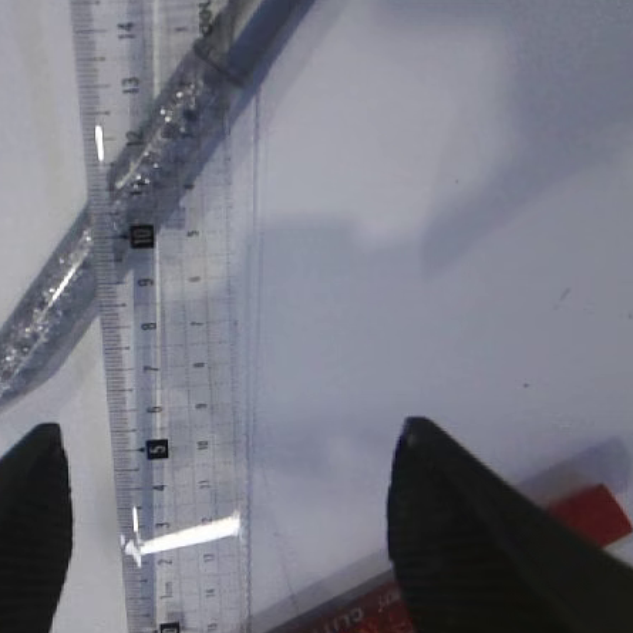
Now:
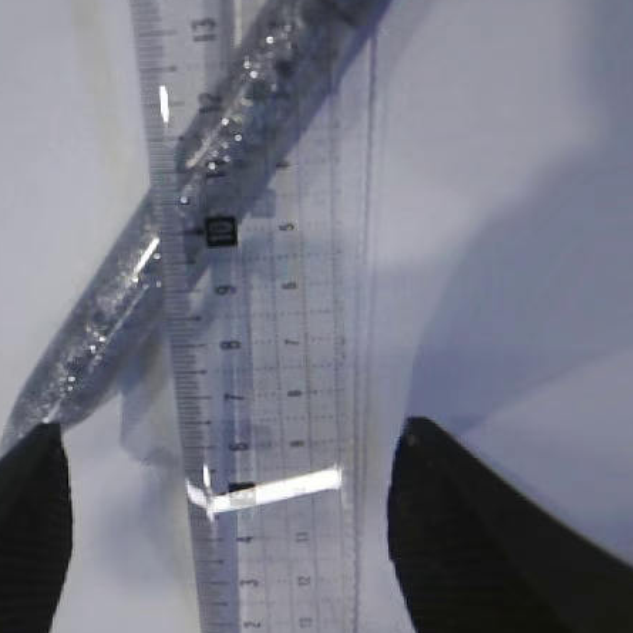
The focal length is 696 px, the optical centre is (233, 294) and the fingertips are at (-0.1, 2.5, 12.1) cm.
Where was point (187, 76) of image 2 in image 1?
[117, 118]
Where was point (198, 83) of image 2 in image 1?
[125, 123]
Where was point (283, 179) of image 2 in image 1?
[190, 198]
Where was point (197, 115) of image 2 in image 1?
[124, 148]
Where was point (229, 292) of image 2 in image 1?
[148, 284]
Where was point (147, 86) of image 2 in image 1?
[87, 125]
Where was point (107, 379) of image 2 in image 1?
[48, 356]
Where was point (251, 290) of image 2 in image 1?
[165, 283]
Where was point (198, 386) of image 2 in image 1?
[123, 360]
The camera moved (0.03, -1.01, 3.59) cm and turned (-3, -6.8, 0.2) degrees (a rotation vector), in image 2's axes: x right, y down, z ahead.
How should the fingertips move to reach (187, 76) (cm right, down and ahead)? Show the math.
In image 1: (117, 118)
Lens distortion: small, but the point shifts too little to triangulate reliably
Depth ≈ 11.0 cm
Right of the camera = (x − centre x) × depth ÷ focal length = (187 − 233) × 11.0 ÷ 696 = -0.7 cm
Down from the camera = (y − centre y) × depth ÷ focal length = (76 − 294) × 11.0 ÷ 696 = -3.4 cm
Offset = (right, down, depth) − fingertips = (-0.7, -3.4, 11.0) − (-0.1, 2.5, 12.1) = (-0.6, -5.9, -1.1) cm
Would the fingertips close on that exact spot? no
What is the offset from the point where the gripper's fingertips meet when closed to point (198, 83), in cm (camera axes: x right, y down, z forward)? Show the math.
In image 1: (125, 123)
Lens distortion: small
Without the rotation = (125, 123) rotated by (3, 6.8, -0.2) degrees = (207, 86)
Shift in x = 207 − 198 = 9 px, too small to triangulate
Depth ≈ 11.0 cm
Right of the camera = (x − centre x) × depth ÷ focal length = (198 − 233) × 11.0 ÷ 696 = -0.6 cm
Down from the camera = (y − centre y) × depth ÷ focal length = (83 − 294) × 11.0 ÷ 696 = -3.3 cm
Offset = (right, down, depth) − fingertips = (-0.6, -3.3, 11.0) − (-0.1, 2.5, 12.1) = (-0.5, -5.8, -1.1) cm
Would the fingertips close on that exact spot? no
